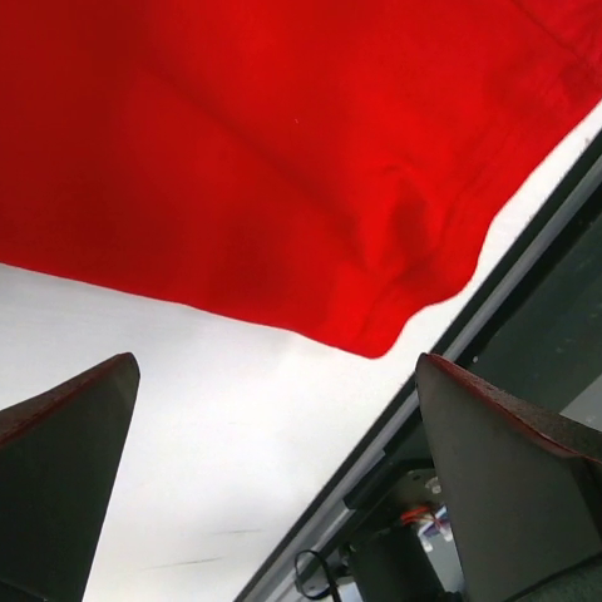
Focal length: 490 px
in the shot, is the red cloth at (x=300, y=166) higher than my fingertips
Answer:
Yes.
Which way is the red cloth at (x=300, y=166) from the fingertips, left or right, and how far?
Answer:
8 millimeters to the right or so.
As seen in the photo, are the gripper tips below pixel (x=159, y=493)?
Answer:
No.
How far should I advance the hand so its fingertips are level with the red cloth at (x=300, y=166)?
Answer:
About 58 millimeters.
